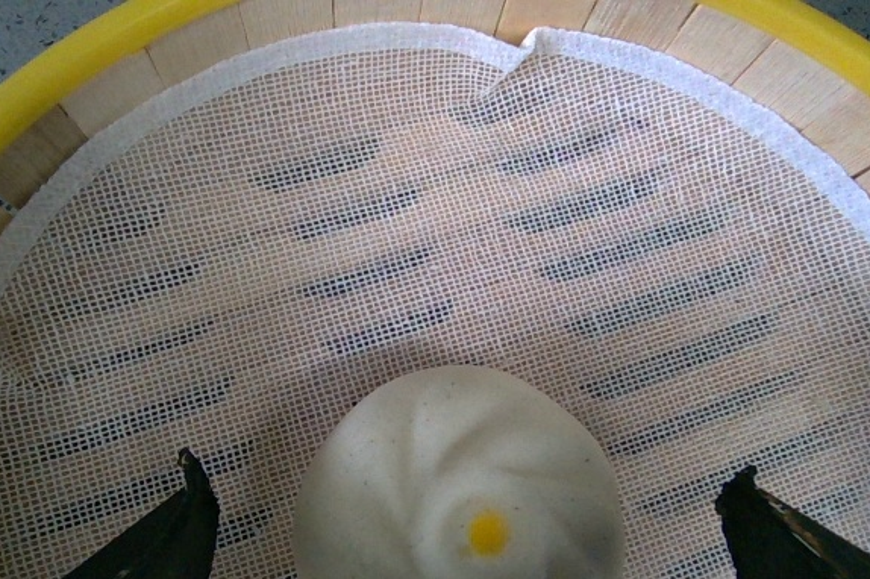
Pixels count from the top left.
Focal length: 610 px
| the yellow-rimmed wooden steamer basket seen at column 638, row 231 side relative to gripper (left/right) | right |
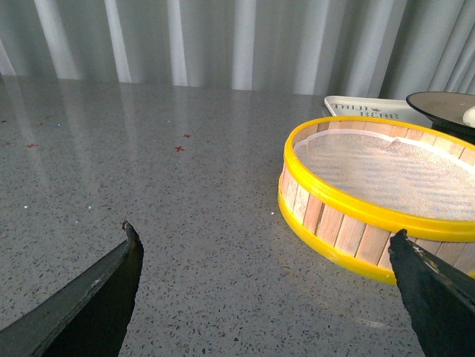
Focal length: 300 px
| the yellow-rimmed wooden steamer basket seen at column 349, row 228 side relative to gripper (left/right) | right |
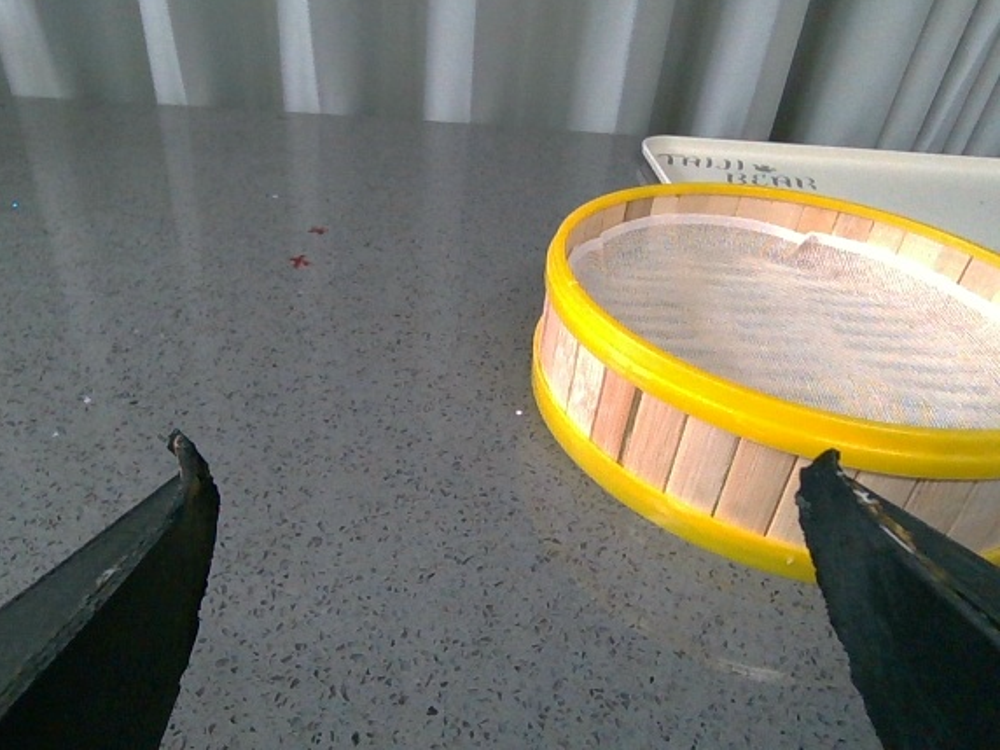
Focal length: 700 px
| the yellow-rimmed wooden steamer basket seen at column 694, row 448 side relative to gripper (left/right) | right |
